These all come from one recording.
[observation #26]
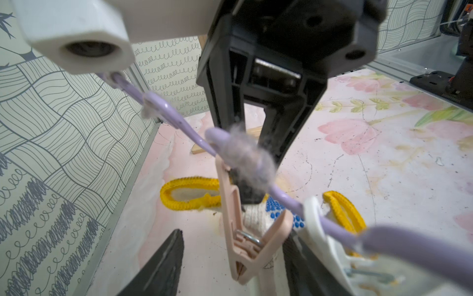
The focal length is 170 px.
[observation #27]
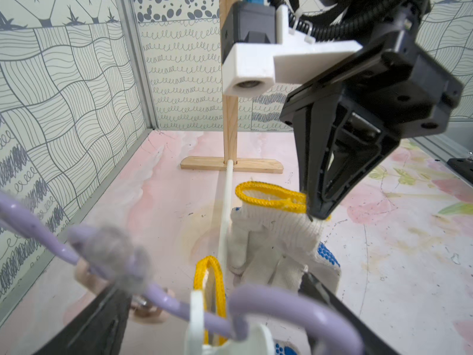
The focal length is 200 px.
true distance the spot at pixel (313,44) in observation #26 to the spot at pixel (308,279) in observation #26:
9.8 cm
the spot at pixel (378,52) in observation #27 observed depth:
12.6 cm
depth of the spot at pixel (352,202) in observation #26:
24.8 cm
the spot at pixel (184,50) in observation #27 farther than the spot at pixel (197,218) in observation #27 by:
19.5 cm
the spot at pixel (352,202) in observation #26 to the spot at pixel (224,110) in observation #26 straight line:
26.3 cm
